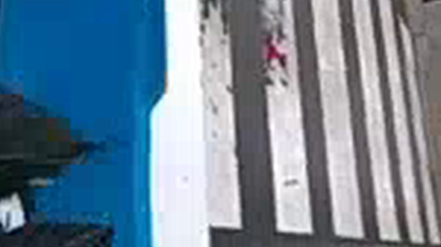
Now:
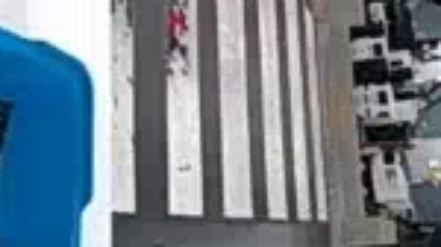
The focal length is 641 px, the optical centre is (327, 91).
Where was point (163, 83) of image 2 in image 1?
[262, 94]
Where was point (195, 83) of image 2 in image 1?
[296, 95]
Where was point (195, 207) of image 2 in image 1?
[304, 224]
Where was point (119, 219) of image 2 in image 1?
[222, 234]
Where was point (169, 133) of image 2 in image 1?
[271, 146]
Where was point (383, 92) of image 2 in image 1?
out of view
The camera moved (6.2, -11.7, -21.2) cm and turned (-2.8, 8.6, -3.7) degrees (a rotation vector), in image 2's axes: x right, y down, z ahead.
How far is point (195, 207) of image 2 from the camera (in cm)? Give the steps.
Match in image 1: (304, 224)
Lens distortion: small
Corrected for the turn = (304, 224) rotated by (2.8, -8.6, 3.7) degrees = (199, 189)
Parallax in y = 189 - 207 = -18 px
Pixels from centre = 189 - 91 = 98 px
Depth = (focal length · move down - pixels from centre · move ahead) / parallax = (641 · (-11.7) - 98 · (-21.2)) / (-18) = (-7499.7 - (-2077.6)) / (-18) = -5422.1 / (-18) = 301.2 cm
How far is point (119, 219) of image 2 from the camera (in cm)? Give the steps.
Match in image 1: (222, 234)
Lens distortion: small
Corrected for the turn = (222, 234) rotated by (2.8, -8.6, 3.7) degrees = (113, 196)
Parallax in y = 196 - 219 = -23 px
Pixels from centre = 196 - 91 = 105 px
Depth = (focal length · move down - pixels from centre · move ahead) / parallax = (641 · (-11.7) - 105 · (-21.2)) / (-23) = (-7499.7 - (-2226)) / (-23) = -5273.7 / (-23) = 229.3 cm
